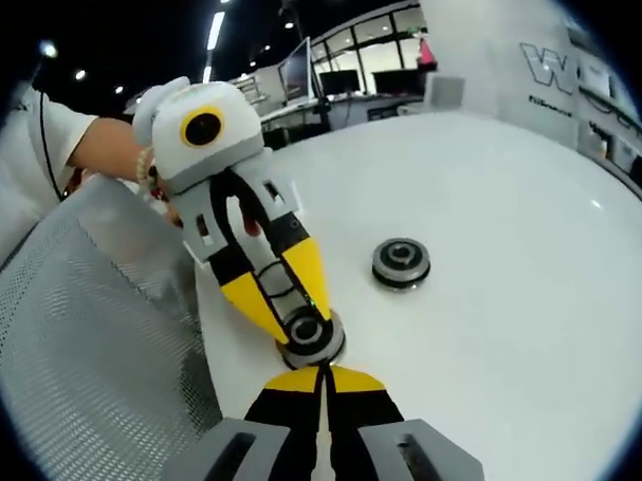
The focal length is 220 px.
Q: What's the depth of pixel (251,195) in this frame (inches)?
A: 5.8 inches
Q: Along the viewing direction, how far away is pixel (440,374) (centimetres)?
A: 9.6 centimetres
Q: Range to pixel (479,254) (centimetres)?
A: 15.7 centimetres
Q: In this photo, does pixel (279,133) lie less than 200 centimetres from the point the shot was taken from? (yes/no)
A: no
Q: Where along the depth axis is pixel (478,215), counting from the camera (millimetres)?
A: 196 millimetres
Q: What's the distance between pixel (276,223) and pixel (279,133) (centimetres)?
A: 356.0 centimetres
